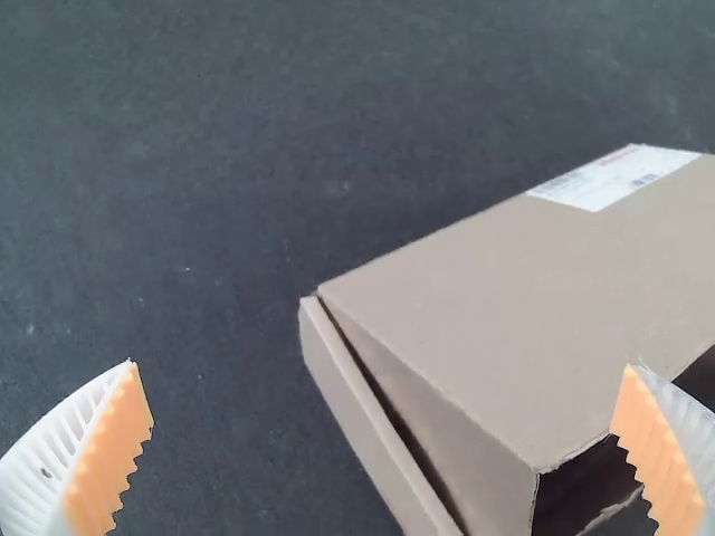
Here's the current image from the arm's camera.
Query: Identify whichever of point (77, 153) and point (497, 34) lies farther from the camera.
Result: point (497, 34)
Query: Depth reading at point (223, 314)?
Result: 11.5 in
Query: Distance from camera to point (112, 57): does it exceed 5.9 in?
Result: yep
